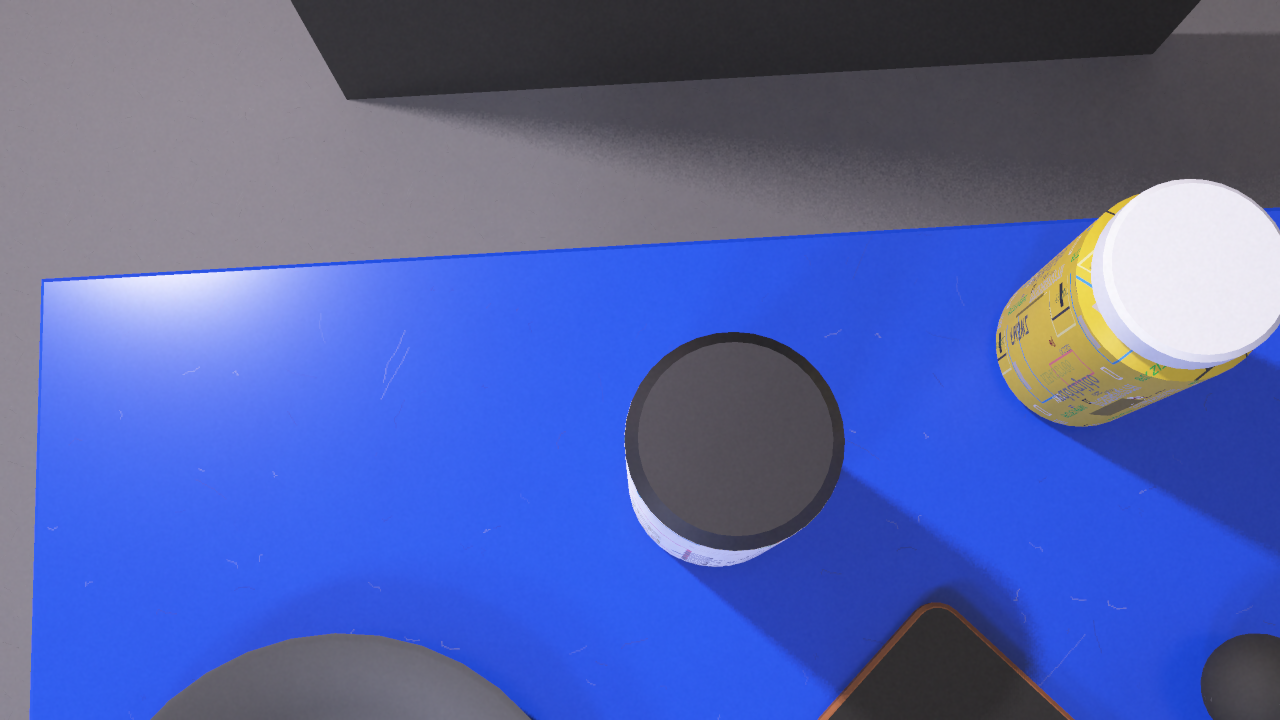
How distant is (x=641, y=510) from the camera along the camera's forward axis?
44.1 centimetres

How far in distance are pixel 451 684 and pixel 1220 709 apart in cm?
27.4

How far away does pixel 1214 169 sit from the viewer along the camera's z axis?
1.209m

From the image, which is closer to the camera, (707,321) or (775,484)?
(775,484)

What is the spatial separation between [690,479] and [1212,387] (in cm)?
24.6

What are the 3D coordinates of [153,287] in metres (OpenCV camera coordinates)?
(-0.193, -0.029, 0.533)

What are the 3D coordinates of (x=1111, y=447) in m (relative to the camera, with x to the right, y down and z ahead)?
(0.183, 0.034, 0.520)

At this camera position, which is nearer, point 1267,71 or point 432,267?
point 432,267

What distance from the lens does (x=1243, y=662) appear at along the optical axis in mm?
472

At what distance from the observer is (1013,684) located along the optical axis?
495mm

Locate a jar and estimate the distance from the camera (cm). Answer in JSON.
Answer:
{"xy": [1143, 304], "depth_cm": 40.3}

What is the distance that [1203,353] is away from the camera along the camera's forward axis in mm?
400

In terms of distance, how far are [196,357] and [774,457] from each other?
0.252 m

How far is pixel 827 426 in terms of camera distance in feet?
1.307

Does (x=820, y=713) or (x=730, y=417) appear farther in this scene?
(x=820, y=713)

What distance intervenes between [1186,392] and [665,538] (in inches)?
8.80

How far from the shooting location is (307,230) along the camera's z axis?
3.938ft

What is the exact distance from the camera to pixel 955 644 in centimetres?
49.7
